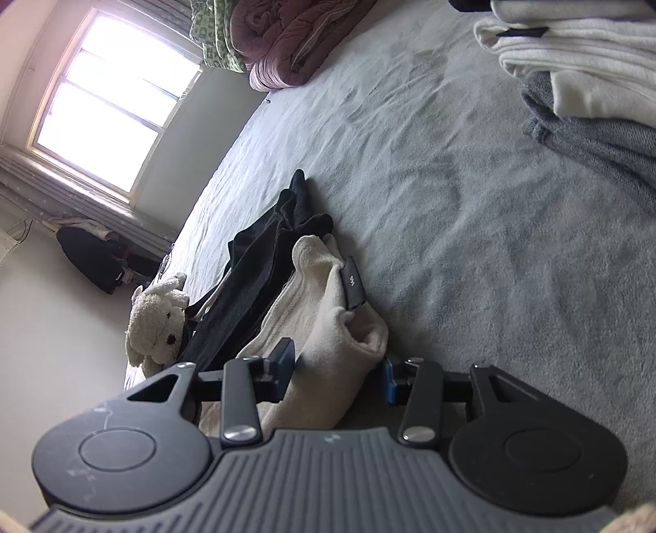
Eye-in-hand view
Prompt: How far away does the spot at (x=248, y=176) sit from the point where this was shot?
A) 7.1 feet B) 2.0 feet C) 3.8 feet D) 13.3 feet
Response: B

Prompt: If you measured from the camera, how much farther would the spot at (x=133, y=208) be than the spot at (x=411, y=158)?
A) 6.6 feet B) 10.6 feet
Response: A

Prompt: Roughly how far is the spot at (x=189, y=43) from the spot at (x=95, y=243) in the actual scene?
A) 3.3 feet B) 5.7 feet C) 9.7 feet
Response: B

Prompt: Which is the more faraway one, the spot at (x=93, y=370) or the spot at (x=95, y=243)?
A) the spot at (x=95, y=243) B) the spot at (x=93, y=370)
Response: A

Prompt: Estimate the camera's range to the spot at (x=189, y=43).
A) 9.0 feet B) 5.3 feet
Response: B

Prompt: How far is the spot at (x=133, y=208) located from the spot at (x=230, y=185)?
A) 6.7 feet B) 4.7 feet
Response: A

